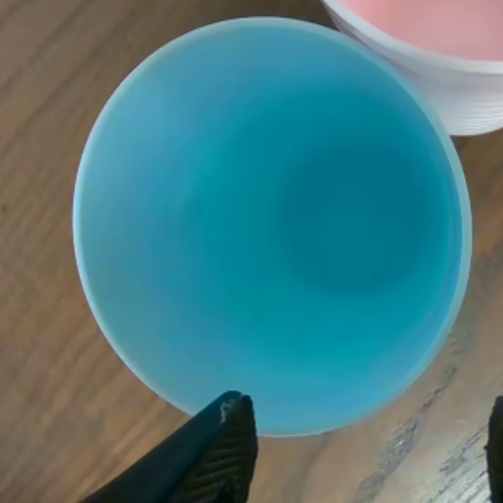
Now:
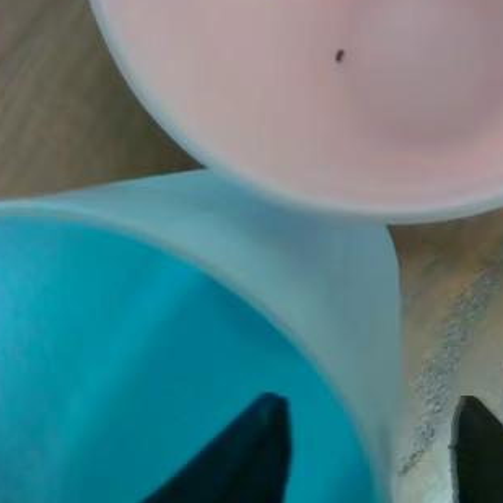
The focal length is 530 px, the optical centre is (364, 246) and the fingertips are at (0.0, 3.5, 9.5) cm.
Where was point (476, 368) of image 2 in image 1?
[494, 317]
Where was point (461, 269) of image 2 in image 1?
[485, 231]
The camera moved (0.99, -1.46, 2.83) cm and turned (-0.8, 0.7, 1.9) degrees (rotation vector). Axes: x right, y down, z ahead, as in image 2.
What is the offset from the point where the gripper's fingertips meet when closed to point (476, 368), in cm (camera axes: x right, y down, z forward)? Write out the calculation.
Match in image 1: (494, 317)
Lens distortion: small
Without the rotation = (494, 317) rotated by (0.8, -0.7, -1.9) degrees = (489, 305)
Disparity in y = 305 - 368 = -63 px
Pixels from centre = 305 - 246 = 59 px
Depth = (focal length * move down - pixels from centre * move ahead) / disparity = (530 * (-1.46) - 59 * 2.83) / (-63) = (-773.8 - 166.97) / (-63) = -940.77 / (-63) = 14.9 cm
Right of the camera = (x - centre x) * depth / focal length = (476 - 364) * 14.9 / 530 = 3.1 cm
Down from the camera = (y - centre y) * depth / focal length = (368 - 246) * 14.9 / 530 = 3.4 cm
From the fingertips = (right, down, depth) - fingertips = (3.1, 3.4, 14.9) - (0.0, 3.5, 9.5) = (3.1, -0.1, 5.4) cm
Would the fingertips close on that exact spot? no
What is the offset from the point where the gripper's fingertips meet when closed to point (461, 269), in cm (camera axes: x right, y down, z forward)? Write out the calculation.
Match in image 1: (485, 231)
Lens distortion: small
Without the rotation = (485, 231) rotated by (0.8, -0.7, -1.9) degrees = (478, 220)
Disparity in y = 220 - 269 = -49 px
Pixels from centre = 220 - 246 = -26 px
Depth = (focal length * move down - pixels from centre * move ahead) / disparity = (530 * (-1.46) - (-26) * 2.83) / (-49) = (-773.8 - (-73.58)) / (-49) = -700.22 / (-49) = 14.3 cm
Right of the camera = (x - centre x) * depth / focal length = (461 - 364) * 14.3 / 530 = 2.6 cm
Down from the camera = (y - centre y) * depth / focal length = (269 - 246) * 14.3 / 530 = 0.6 cm
From the fingertips = (right, down, depth) - fingertips = (2.6, 0.6, 14.3) - (0.0, 3.5, 9.5) = (2.6, -2.9, 4.8) cm
Would the fingertips close on that exact spot? no
